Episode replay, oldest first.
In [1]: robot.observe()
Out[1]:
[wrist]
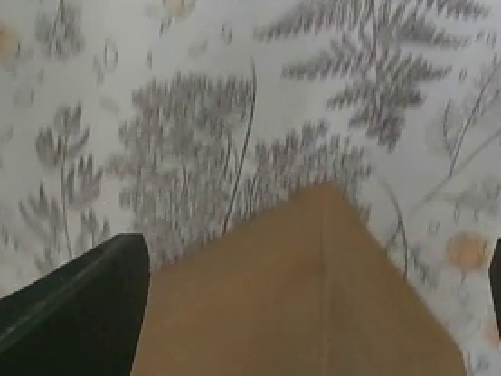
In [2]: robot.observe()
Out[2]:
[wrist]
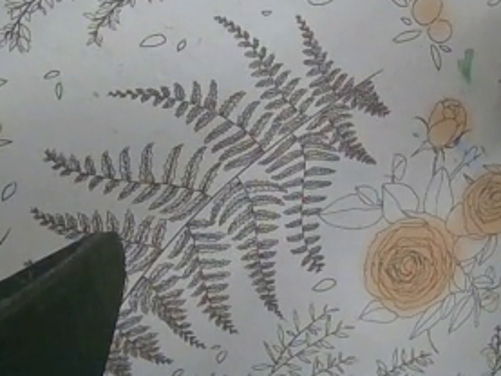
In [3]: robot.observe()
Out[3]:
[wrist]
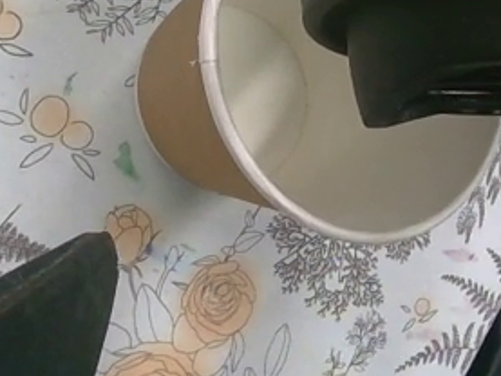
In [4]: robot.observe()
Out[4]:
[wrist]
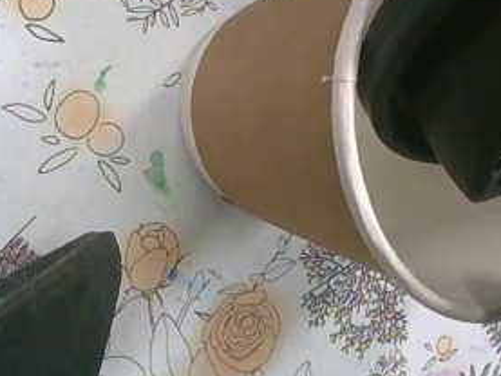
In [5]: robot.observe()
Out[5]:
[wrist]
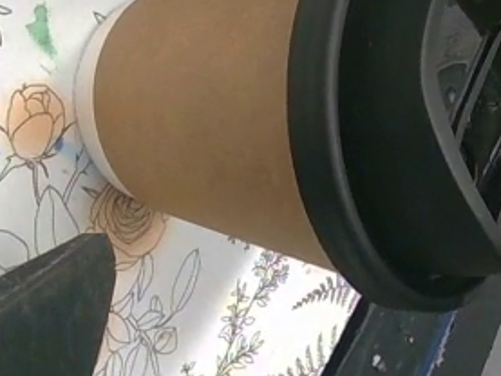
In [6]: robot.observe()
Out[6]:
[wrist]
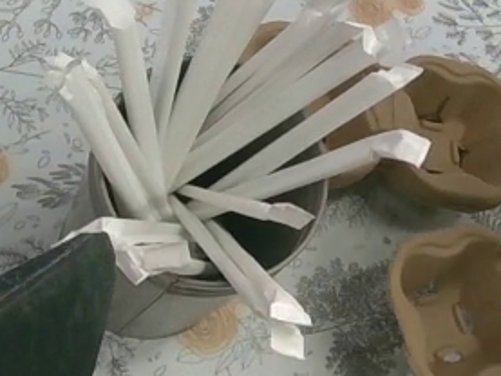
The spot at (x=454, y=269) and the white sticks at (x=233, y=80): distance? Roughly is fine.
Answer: Close to 21 centimeters.
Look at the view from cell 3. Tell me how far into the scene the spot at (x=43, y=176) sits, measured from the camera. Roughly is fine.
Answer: I'd say 22 centimeters.
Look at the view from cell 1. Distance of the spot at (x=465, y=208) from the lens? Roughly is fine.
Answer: The spot at (x=465, y=208) sits about 29 centimeters away.
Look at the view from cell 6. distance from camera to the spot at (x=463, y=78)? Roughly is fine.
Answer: The spot at (x=463, y=78) sits about 51 centimeters away.
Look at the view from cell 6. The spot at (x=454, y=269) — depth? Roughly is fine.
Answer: Close to 45 centimeters.
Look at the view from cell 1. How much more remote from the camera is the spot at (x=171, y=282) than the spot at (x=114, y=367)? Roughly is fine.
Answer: Estimated 16 centimeters.
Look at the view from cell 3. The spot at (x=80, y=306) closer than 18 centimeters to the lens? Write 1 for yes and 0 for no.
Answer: 1
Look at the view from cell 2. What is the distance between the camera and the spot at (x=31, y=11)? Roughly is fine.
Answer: Roughly 23 centimeters from the viewpoint.
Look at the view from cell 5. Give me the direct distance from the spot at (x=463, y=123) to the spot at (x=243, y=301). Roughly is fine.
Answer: ~13 centimeters
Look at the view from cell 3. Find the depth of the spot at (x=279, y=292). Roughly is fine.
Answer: I'd say 26 centimeters.
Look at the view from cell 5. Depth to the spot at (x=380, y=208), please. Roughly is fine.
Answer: It's about 12 centimeters away.
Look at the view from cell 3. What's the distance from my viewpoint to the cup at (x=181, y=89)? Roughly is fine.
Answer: Depth: 17 centimeters.
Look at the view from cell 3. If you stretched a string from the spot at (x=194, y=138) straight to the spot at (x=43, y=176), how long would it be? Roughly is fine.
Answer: They're about 7 centimeters apart.
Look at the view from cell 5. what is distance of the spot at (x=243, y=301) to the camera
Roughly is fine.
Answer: It's about 25 centimeters away.
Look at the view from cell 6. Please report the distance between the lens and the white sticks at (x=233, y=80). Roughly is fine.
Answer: 33 centimeters from the camera.
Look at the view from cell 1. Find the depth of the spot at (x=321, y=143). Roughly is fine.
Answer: Estimated at 28 centimeters.
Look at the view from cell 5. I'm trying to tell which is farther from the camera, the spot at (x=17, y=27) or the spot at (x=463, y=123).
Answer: The spot at (x=17, y=27) is further.
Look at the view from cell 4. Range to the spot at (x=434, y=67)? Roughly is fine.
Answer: I'd estimate 11 centimeters.
